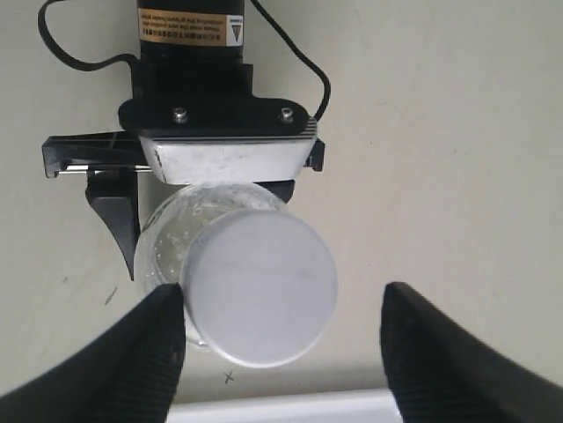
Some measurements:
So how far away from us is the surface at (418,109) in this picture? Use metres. approximately 0.403 m
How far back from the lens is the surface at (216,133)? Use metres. approximately 0.181 m
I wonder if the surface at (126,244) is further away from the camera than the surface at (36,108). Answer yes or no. no
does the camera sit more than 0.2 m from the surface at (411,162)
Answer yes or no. yes
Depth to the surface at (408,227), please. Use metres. approximately 0.391 m
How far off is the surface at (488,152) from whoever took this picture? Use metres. approximately 0.424 m
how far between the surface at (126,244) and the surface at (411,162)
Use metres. approximately 0.258 m
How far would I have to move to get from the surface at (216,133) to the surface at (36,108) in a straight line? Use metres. approximately 0.198 m
